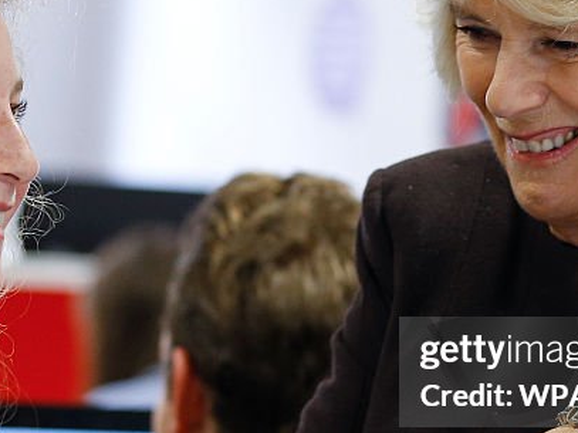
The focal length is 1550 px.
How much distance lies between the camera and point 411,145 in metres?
4.36

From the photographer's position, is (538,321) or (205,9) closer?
(538,321)

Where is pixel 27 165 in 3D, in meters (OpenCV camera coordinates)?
(-0.27, -0.05, 1.60)

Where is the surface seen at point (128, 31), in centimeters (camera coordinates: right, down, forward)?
(-44, -50, 420)

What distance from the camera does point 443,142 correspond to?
438 cm

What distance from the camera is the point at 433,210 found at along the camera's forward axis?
1848 mm

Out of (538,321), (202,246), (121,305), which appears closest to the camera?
(538,321)

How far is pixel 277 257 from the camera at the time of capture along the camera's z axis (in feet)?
7.50

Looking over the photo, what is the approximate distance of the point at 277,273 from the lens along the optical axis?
2.28 meters

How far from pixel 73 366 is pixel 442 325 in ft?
7.10

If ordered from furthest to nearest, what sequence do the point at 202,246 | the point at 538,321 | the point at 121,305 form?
the point at 121,305, the point at 202,246, the point at 538,321

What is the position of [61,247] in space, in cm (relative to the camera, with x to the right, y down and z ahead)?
(-59, 8, 397)

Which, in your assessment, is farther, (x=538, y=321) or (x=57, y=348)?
(x=57, y=348)

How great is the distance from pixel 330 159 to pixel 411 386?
8.56 feet

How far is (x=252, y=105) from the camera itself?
4268mm

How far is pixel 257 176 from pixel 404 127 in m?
2.01

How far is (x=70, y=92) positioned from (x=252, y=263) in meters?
1.95

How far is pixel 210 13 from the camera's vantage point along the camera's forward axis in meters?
4.24

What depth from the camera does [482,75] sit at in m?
1.74

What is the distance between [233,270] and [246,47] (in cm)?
205

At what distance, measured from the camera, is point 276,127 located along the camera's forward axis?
169 inches

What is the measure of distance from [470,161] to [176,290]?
61 centimetres

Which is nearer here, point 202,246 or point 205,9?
point 202,246
